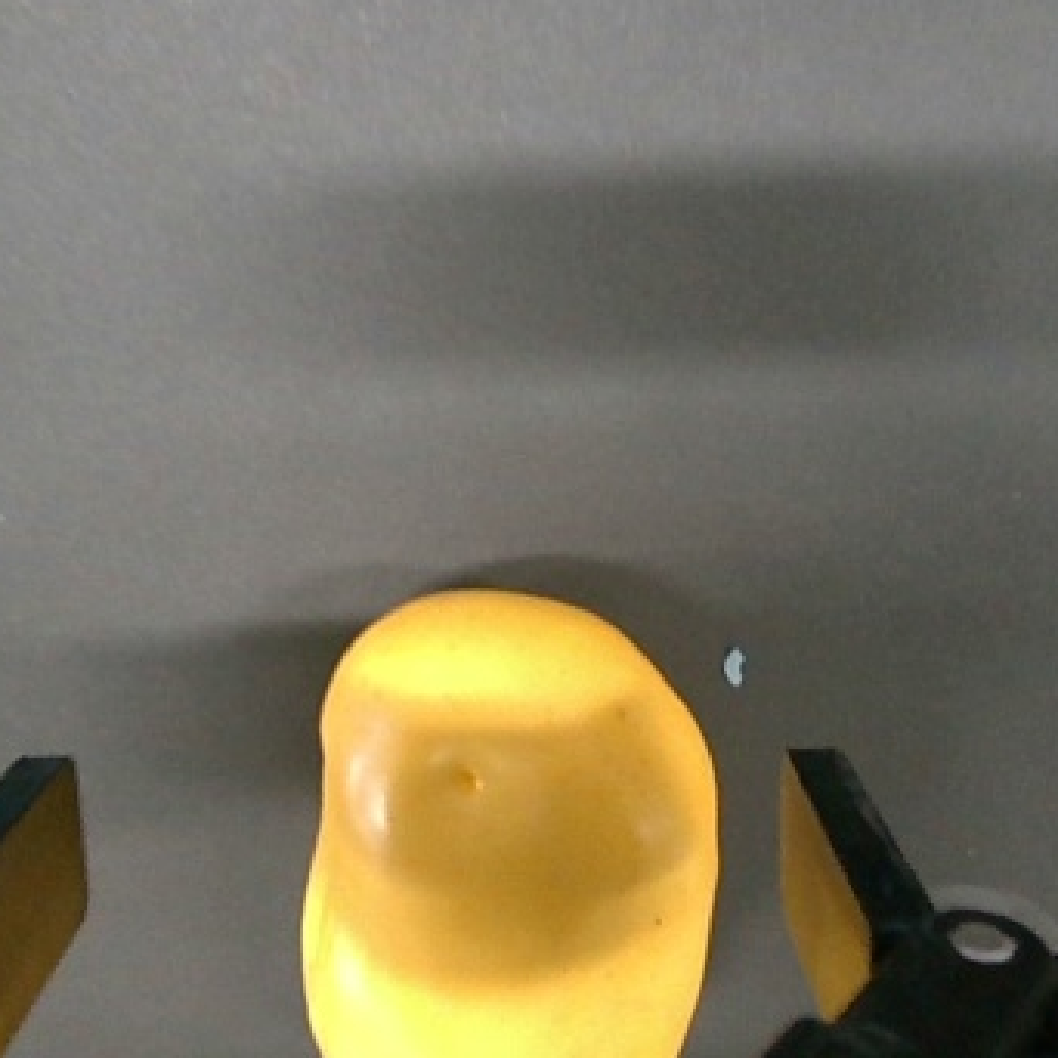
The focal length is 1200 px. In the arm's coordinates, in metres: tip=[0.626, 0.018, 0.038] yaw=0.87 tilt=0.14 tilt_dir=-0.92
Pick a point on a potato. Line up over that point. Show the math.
Potato: at (508, 846)
Going straight down, the gripper lands at: (435, 831)
Gap right in the image ≈ 0.010 m
Gap up in the image ≈ -0.001 m
Image right, in the arm's axes = (cos(yaw), sin(yaw)) = (cos(0.87), sin(0.87)) = (0.645, 0.764)
Image up, in the arm's axes = (-sin(yaw), cos(yaw)) = (-0.764, 0.645)
Move = gap right × image right + gap up × image up = 0.010 × (0.645, 0.764) + (-0.001) × (-0.764, 0.645) = (0.007, 0.007) m
New position = tip + move = (0.626, 0.018) + (0.007, 0.007) = (0.633, 0.025) m
Length of the move = √(0.007² + 0.007²) = 0.010 m
Lined up already (within 0.02 m)? 0.010 < 0.02, so yes
